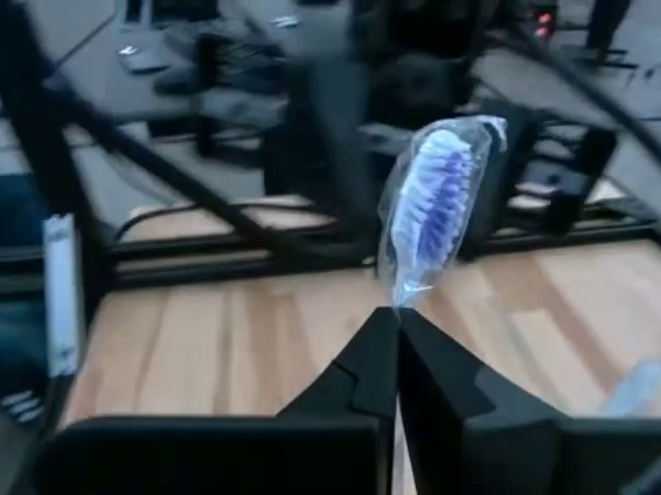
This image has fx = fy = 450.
<question>What's the depth of point x=411, y=212 in this frame?</question>
<answer>11.7 centimetres</answer>
<question>What's the depth of point x=361, y=290 in this frame?</question>
<answer>52.6 centimetres</answer>
<question>What's the depth of point x=59, y=308 in this frame?</question>
<answer>44.0 centimetres</answer>
<question>What's the depth of point x=18, y=110 in this frame?</question>
<answer>38.2 centimetres</answer>
<question>What's the depth of point x=8, y=277 in this frame?</question>
<answer>51.6 centimetres</answer>
